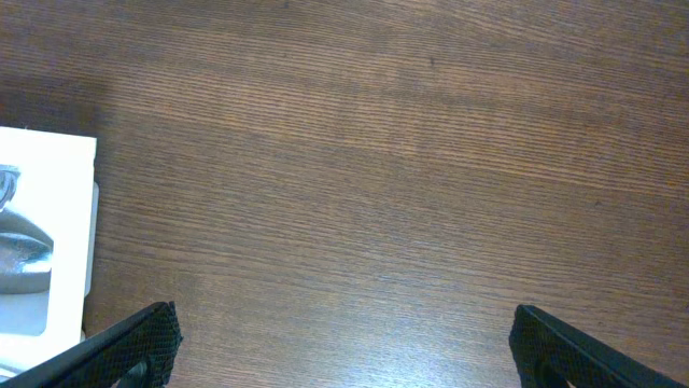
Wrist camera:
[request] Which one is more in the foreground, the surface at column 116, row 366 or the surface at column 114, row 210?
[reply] surface at column 116, row 366
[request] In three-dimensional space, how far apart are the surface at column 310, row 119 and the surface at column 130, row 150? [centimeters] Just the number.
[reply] 12.7
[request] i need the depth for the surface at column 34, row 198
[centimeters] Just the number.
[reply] 23.6
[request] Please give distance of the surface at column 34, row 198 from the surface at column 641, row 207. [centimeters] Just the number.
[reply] 43.2
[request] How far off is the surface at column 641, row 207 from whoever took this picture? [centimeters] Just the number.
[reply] 25.6
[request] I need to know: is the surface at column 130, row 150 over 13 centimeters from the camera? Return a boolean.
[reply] True
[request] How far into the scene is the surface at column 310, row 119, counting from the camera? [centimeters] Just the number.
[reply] 24.7
